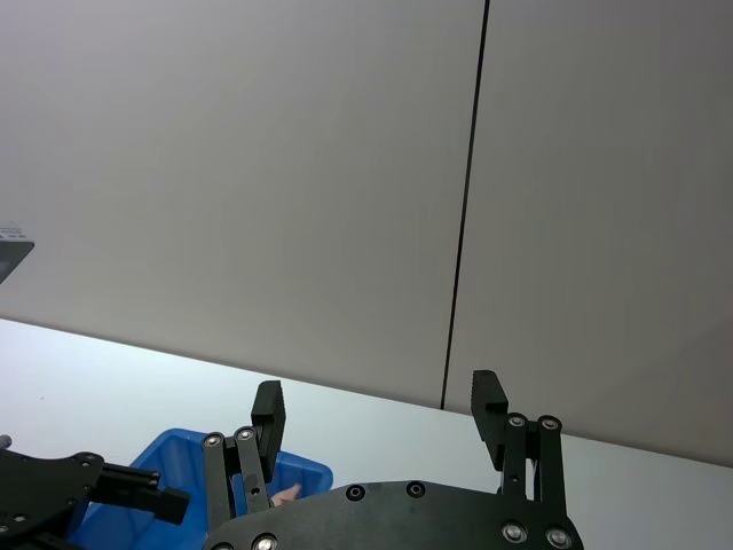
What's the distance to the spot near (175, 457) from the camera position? Approximately 44.3 cm.
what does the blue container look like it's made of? It looks like it's made of plastic.
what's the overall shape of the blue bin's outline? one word Rectangular
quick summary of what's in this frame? An open black two-finger gripper over a white surface with a blue bin at lower left, part of another black mechanism beside it, and a plain grey panelled wall behind.
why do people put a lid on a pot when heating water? The lid traps heat and steam, so the water boils faster.
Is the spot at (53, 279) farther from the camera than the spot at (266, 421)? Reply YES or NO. YES
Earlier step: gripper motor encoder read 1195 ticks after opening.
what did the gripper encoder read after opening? 1195 ticks
